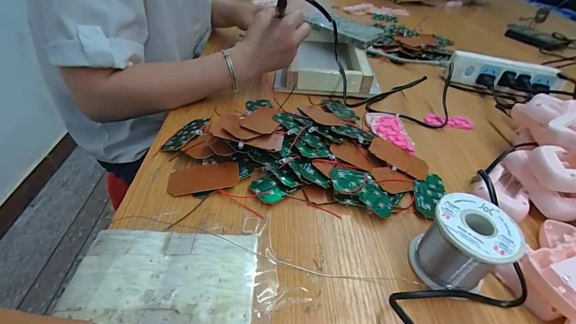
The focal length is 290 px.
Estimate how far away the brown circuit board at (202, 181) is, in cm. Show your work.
Edge pixels: (167, 184), (238, 172)
True span: about 7.8 cm
Apparent span = sqrt((238 - 167)^2 + (184 - 172)^2) = 72 px
Distance = focal length * true span / apparent span = 290 * 7.8 / 72 = 31.4 cm
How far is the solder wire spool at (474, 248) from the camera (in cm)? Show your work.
Edge pixels: (424, 283), (500, 208)
True span: about 9.0 cm
Apparent span = sqrt((500 - 424)^2 + (283 - 208)^2) = 107 px
Distance = focal length * true span / apparent span = 290 * 9.0 / 107 = 24.4 cm
